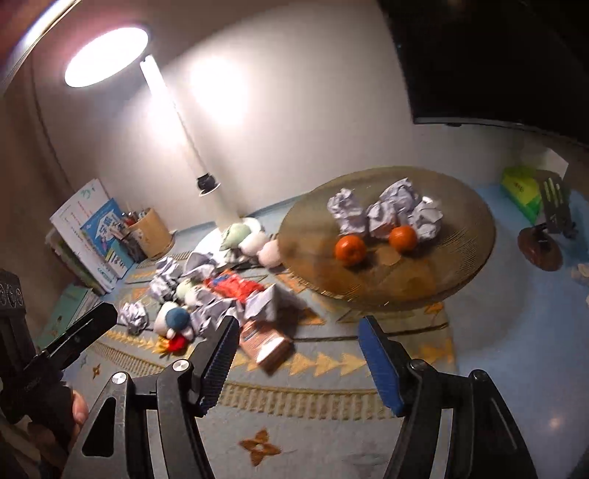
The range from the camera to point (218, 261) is 38.1 centimetres.
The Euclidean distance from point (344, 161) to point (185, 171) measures 34.7 centimetres.
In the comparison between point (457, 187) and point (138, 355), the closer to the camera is point (457, 187).
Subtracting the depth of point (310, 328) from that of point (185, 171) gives 19.0 centimetres.
